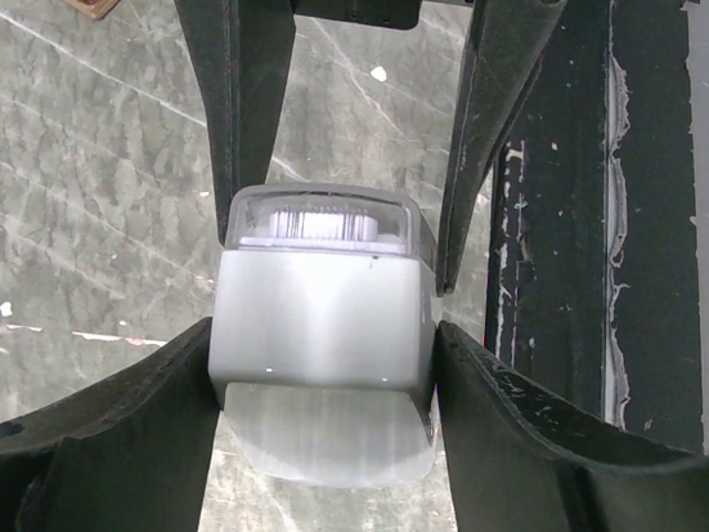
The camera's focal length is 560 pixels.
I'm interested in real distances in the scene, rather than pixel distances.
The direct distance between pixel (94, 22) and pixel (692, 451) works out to 41.7 centimeters.
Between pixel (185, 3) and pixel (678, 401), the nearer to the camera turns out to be pixel (185, 3).
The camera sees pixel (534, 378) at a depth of 30.3 centimeters.
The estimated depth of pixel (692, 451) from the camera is 29.7 centimeters.
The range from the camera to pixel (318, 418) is 10.2 centimeters.
